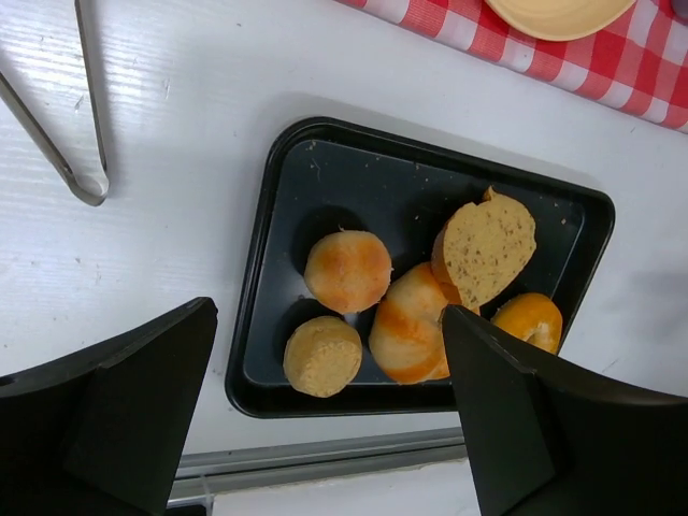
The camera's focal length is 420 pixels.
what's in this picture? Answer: a dark tray holding several bread-like items sits on a white surface, with metal tongs, a red and white checkered cloth and two black gripper fingers also in view.
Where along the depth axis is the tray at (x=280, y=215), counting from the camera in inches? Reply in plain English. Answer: Somewhere near 12.1 in.
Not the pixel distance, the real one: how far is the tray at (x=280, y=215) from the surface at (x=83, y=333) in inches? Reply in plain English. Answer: They're about 6.3 in apart.
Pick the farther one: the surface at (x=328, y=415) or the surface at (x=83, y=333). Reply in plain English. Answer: The surface at (x=328, y=415) sits farther back.
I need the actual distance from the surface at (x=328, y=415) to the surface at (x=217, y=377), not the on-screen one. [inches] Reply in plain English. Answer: My estimate is 3.9 in.
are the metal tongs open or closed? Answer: the tongs are open, with their arms spread apart.
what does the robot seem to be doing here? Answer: it looks like the gripper is reaching toward the tray to pick up or place bread items.
